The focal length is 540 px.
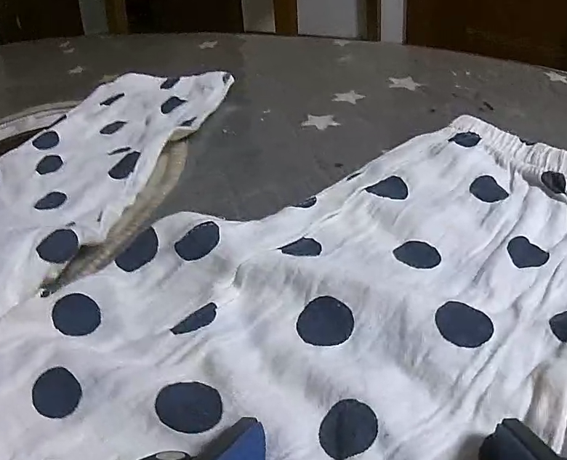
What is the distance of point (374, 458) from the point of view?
15.3 centimetres

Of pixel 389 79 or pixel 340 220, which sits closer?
pixel 340 220

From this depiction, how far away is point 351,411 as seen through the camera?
168 mm

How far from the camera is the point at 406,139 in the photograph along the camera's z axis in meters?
0.32

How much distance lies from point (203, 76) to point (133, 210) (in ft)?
0.53

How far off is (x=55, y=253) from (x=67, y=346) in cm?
6.3

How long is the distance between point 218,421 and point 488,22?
2302 millimetres

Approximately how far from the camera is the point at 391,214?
0.839 feet

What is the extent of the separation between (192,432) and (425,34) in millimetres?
2216

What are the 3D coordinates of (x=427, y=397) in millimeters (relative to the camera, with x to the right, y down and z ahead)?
(47, 56, 169)

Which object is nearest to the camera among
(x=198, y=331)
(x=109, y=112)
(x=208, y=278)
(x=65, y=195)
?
(x=198, y=331)

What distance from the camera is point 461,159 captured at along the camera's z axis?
29.3 cm

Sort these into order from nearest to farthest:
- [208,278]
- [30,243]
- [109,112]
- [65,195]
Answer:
1. [208,278]
2. [30,243]
3. [65,195]
4. [109,112]

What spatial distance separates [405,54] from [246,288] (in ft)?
1.04

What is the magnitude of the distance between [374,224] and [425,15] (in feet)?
6.80

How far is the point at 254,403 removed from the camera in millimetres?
176

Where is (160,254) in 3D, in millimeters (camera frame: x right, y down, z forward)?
(-58, 10, 248)

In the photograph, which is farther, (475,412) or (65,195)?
(65,195)

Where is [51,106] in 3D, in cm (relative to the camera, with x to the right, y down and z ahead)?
(-21.8, -11.8, 46.2)

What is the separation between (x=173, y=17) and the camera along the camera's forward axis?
264.2 centimetres

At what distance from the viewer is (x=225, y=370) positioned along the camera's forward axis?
19.0 centimetres

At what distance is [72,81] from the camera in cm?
51.4

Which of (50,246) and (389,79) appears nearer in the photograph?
(50,246)
